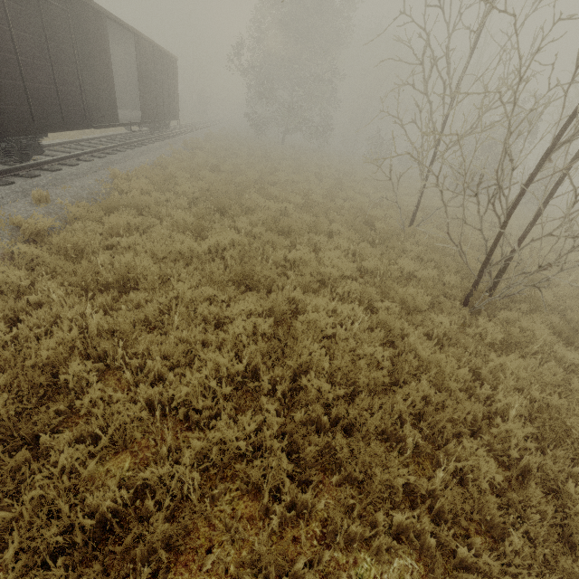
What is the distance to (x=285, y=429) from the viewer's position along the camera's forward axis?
3.06 metres

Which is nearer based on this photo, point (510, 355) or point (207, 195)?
point (510, 355)

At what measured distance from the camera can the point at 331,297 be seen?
20.7 ft

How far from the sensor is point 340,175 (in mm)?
20203

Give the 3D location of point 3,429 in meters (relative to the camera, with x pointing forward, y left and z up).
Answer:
(2.77, 2.74, -1.34)

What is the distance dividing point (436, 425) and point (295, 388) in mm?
1831

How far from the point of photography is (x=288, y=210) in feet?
34.4

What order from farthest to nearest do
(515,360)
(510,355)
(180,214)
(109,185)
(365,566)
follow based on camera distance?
(109,185) > (180,214) > (515,360) > (510,355) > (365,566)

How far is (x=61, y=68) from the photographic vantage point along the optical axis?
27.7 feet

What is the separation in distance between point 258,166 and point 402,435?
16.9m

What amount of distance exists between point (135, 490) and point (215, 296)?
3.05 m

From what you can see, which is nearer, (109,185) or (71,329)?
(71,329)

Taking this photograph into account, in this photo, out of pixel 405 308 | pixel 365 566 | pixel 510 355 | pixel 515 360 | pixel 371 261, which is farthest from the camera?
pixel 371 261

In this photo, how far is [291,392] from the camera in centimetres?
398

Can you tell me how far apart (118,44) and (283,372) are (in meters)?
23.7

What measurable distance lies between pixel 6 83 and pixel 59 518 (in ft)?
30.0

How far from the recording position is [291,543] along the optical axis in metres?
2.61

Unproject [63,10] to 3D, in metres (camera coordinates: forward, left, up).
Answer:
(8.31, 6.48, 8.01)

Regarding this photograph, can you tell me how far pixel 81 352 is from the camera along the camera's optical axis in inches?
147

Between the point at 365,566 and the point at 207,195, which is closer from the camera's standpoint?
the point at 365,566

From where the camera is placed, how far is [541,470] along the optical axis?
3.36 metres

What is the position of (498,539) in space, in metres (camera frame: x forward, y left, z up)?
(2.86, -2.07, -2.47)

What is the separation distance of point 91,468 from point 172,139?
22.2 m
